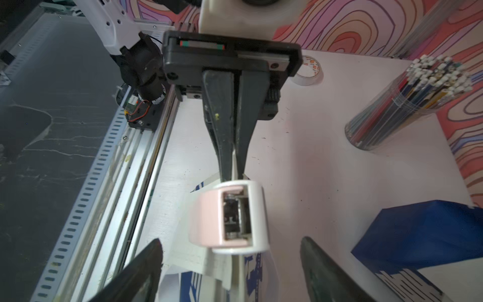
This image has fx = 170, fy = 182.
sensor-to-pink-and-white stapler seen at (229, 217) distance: 8 cm
